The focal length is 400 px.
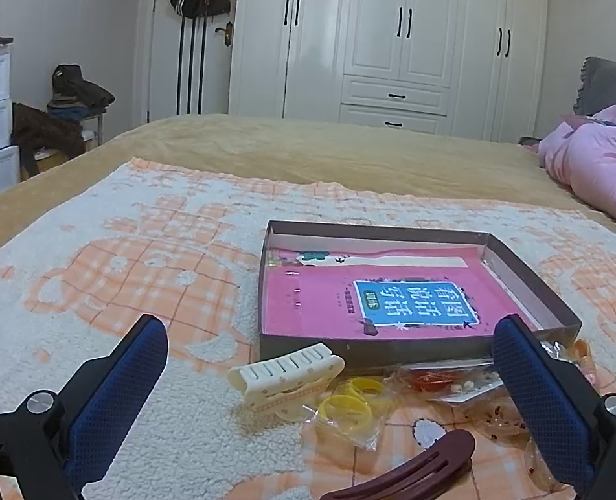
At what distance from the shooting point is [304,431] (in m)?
0.245

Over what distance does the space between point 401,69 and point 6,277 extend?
9.017 ft

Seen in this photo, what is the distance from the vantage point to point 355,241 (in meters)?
0.504

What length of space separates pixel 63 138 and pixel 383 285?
159.9 cm

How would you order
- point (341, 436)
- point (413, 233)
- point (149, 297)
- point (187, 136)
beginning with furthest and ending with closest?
1. point (187, 136)
2. point (413, 233)
3. point (149, 297)
4. point (341, 436)

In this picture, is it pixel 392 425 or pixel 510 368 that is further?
pixel 392 425

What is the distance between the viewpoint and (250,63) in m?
2.546

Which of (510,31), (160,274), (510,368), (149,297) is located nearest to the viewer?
(510,368)

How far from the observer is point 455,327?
37.5 centimetres

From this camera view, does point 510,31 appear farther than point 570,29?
Yes

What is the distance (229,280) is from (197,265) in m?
0.046

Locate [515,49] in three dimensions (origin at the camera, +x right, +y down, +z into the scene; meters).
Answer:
(1.570, -1.488, 2.442)

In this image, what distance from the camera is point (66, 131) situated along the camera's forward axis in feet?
4.817

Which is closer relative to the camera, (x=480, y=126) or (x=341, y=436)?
(x=341, y=436)

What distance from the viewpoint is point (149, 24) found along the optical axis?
284.9cm

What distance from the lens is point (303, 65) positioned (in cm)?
255.5

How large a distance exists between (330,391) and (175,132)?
1.151 m

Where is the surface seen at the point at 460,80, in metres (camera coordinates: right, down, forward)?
(1.112, -1.219, 2.568)

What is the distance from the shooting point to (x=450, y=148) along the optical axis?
1437mm

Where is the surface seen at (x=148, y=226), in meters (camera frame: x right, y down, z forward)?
(-0.218, -0.029, 0.517)

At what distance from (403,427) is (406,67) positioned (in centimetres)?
276.1

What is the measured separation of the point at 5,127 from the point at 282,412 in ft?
5.392

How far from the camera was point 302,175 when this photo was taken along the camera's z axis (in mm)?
840
